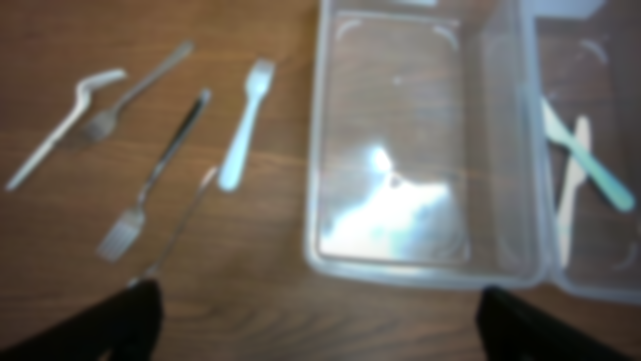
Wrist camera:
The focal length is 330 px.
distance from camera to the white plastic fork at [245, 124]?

14.1 inches

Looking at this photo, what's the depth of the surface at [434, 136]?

14.5 inches

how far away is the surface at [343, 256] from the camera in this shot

13.2 inches

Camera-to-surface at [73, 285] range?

12.5 inches

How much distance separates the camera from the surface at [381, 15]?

15.8 inches

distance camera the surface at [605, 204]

14.0 inches

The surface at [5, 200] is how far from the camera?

13.1 inches

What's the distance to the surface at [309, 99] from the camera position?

14.7 inches

